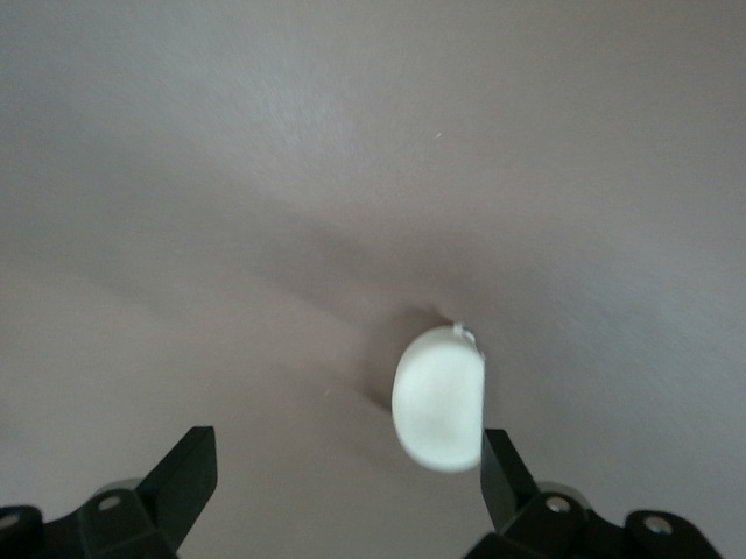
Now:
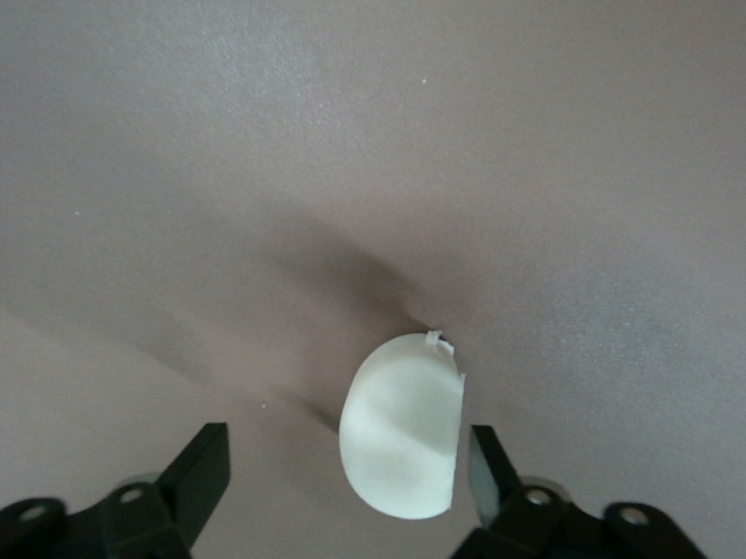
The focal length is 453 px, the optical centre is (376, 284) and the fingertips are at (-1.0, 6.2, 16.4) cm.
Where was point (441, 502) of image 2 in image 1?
[474, 455]
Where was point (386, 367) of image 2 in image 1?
[421, 351]
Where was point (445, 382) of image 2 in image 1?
[470, 364]
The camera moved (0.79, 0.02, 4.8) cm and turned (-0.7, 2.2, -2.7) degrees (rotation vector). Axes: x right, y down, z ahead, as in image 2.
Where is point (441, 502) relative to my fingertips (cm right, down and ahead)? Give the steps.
Match in image 1: (474, 455)
Lens distortion: small
With the camera's turn undone = (474, 455) rotated by (0.7, -2.2, 2.7) degrees = (448, 451)
Shift in y = 451 - 502 = -51 px
Pixels from centre = 451 - 284 = 167 px
Depth = (focal length * move down - pixels from centre * move ahead) / shift = (453 * 0.02 - 167 * 4.8) / (-51) = (9.06 - 801.6) / (-51) = -792.54 / (-51) = 15.5 cm
Right of the camera = (x - centre x) * depth / focal length = (441 - 376) * 15.5 / 453 = 2.2 cm
Down from the camera = (y - centre y) * depth / focal length = (502 - 284) * 15.5 / 453 = 7.5 cm
Offset = (right, down, depth) - fingertips = (2.2, 7.5, 15.5) - (-1.0, 6.2, 16.4) = (3.2, 1.3, -0.9) cm
Between the fingers? maybe
